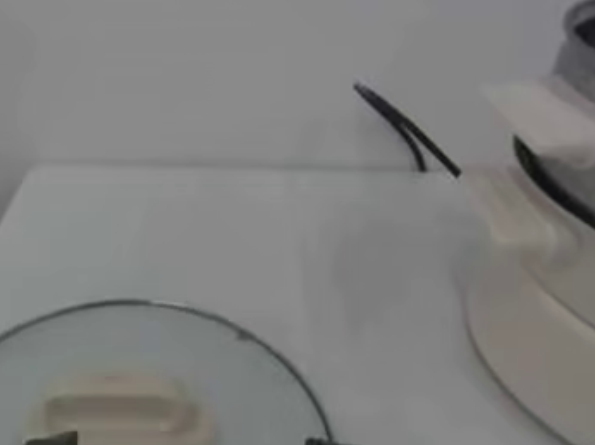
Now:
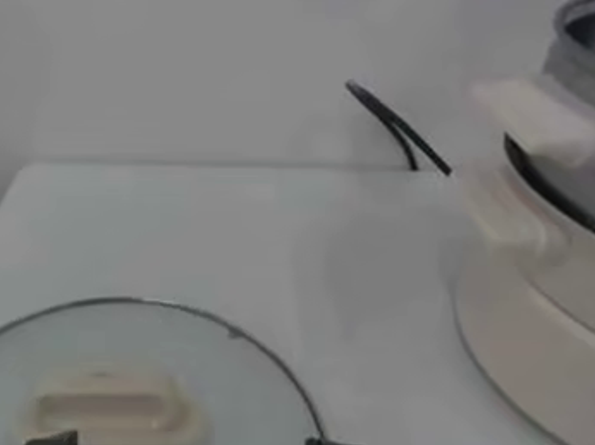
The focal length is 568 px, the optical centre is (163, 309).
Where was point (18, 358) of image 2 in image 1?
[27, 360]
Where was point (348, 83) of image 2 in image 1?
[356, 85]
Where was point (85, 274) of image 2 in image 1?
[93, 276]
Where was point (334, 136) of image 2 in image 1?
[342, 139]
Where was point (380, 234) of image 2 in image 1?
[389, 236]
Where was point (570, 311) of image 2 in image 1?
[580, 314]
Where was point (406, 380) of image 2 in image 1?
[415, 383]
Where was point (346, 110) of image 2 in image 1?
[354, 113]
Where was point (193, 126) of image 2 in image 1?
[201, 129]
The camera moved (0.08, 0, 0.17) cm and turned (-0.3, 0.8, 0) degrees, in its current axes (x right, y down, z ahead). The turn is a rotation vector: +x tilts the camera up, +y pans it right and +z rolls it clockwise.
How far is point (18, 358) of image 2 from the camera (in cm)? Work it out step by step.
Match in image 1: (27, 360)
Lens distortion: small
Corrected for the turn = (27, 360) rotated by (0.3, -0.8, 0) degrees = (19, 357)
Shift in x = 19 - 18 = 1 px, too small to triangulate
Depth by eye ≈ 42.4 cm
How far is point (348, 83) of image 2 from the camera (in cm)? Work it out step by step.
Match in image 1: (356, 85)
Lens distortion: small
Corrected for the turn = (356, 85) rotated by (0.3, -0.8, 0) degrees = (348, 83)
Shift in x = 348 - 348 = 0 px, too small to triangulate
Depth by eye ≈ 57.3 cm
